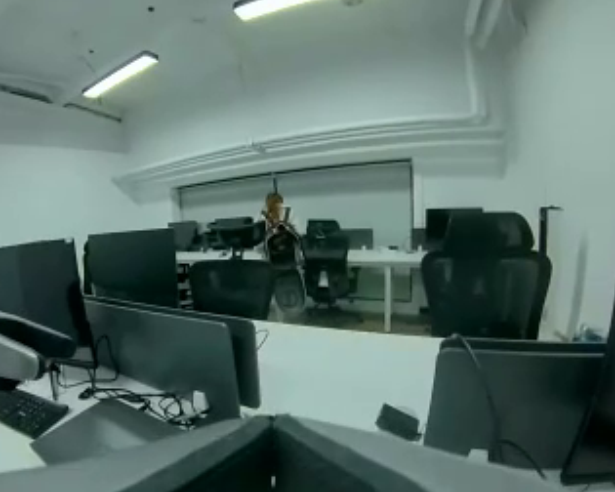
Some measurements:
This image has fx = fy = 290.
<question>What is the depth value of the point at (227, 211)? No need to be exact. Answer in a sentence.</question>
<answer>Relative to the camera, the point at (227, 211) sits at a depth of 4447mm.</answer>
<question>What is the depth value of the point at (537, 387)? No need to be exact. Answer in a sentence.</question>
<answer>Relative to the camera, the point at (537, 387) sits at a depth of 390mm.</answer>
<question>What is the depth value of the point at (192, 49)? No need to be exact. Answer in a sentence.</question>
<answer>Relative to the camera, the point at (192, 49) sits at a depth of 3194mm.</answer>
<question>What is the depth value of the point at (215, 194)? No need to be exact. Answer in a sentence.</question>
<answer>Relative to the camera, the point at (215, 194) sits at a depth of 4488mm.</answer>
